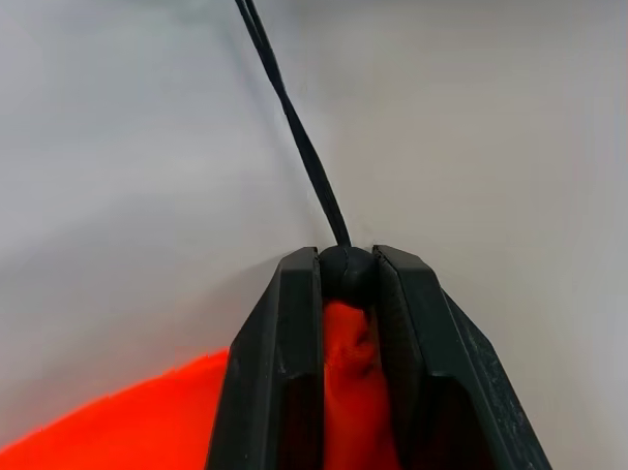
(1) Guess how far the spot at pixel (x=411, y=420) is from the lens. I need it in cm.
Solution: 6.3 cm
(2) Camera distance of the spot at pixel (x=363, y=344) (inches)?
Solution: 3.3 in
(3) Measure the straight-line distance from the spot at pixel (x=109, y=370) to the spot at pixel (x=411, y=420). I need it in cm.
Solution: 7.2 cm
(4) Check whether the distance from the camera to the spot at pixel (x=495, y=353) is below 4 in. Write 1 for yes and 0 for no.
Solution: 1
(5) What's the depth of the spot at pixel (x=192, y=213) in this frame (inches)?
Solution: 4.5 in
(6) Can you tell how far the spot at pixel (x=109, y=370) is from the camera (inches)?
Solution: 3.8 in
